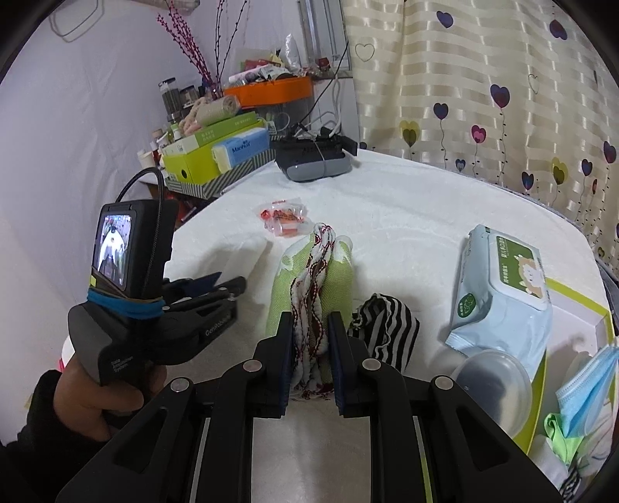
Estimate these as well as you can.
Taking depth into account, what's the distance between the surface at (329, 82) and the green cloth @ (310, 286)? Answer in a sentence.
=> Measured point to point, the surface at (329, 82) and the green cloth @ (310, 286) are 796mm apart.
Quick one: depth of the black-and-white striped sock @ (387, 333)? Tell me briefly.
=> The black-and-white striped sock @ (387, 333) is at a depth of 174mm.
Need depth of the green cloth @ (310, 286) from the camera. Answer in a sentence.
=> The green cloth @ (310, 286) has a depth from the camera of 128mm.
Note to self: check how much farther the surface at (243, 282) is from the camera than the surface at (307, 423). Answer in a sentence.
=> Subtracting the depth of the surface at (307, 423) from that of the surface at (243, 282) gives 105mm.
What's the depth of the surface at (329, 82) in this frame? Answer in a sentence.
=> The range from the camera to the surface at (329, 82) is 636mm.
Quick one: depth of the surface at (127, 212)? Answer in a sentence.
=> Relative to the camera, the surface at (127, 212) sits at a depth of 114mm.
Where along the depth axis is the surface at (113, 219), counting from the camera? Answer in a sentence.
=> Seen from the camera, the surface at (113, 219) lies at a depth of 120mm.
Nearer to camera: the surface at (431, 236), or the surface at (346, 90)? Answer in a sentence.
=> Between the surface at (346, 90) and the surface at (431, 236), the nearer to the camera turns out to be the surface at (431, 236).
